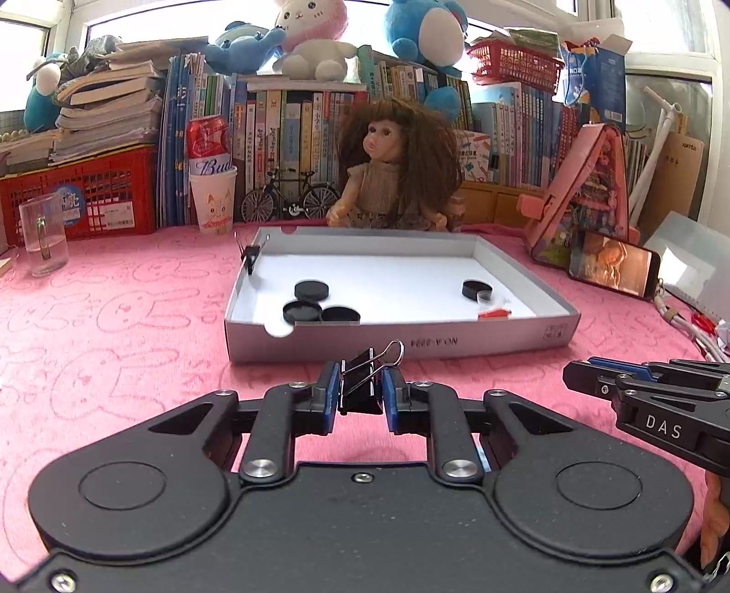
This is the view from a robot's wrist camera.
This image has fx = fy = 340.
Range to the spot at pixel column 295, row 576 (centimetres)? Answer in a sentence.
From the lens, the spot at pixel column 295, row 576 is about 3.4 cm away.

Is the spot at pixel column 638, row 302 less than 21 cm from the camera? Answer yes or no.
No.

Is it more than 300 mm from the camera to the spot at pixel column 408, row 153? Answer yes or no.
Yes.

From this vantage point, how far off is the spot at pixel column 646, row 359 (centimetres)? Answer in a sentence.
The spot at pixel column 646, row 359 has a depth from the camera of 26.0 cm.

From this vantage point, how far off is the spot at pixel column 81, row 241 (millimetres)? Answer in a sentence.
The spot at pixel column 81, row 241 sits 439 mm from the camera.

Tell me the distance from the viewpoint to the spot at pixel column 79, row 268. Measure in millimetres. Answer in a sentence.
From the lens, the spot at pixel column 79, row 268 is about 340 mm away.

